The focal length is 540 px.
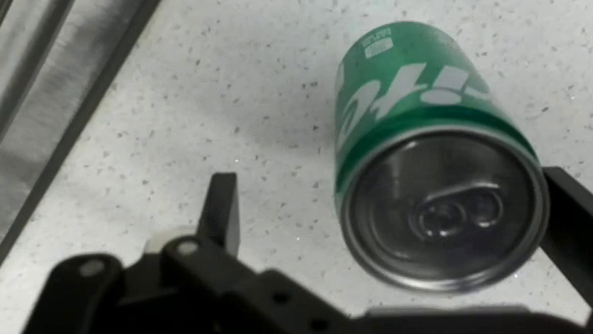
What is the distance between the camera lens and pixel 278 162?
10.48 inches

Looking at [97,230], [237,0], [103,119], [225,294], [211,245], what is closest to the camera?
[225,294]

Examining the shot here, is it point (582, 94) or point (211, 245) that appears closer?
point (211, 245)

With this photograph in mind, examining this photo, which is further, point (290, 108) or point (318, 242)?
point (318, 242)

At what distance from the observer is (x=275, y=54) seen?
0.239 m

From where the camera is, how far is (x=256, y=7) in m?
0.229

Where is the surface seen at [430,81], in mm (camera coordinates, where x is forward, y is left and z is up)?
(150, -37, 24)

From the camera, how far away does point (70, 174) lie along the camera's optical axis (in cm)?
26.7

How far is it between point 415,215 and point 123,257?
19.6cm

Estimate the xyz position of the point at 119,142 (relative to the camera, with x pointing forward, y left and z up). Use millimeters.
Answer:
(259, 85, 12)

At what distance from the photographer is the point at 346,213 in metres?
0.146

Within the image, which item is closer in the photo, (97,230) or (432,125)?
(432,125)

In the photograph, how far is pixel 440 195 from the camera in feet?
0.466

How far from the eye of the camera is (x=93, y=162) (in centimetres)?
26.4

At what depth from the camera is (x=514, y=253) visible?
148mm

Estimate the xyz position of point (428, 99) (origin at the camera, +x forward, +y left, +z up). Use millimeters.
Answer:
(141, -34, 18)

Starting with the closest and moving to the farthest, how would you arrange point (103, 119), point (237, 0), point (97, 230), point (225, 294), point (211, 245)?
point (225, 294)
point (211, 245)
point (237, 0)
point (103, 119)
point (97, 230)

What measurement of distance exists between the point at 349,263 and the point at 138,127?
133 mm

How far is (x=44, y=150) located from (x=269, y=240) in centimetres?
12.0

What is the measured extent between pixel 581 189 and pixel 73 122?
20.8 cm

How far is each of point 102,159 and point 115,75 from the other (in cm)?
4.6

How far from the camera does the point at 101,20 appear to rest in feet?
0.738

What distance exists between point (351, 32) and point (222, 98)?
0.216 feet
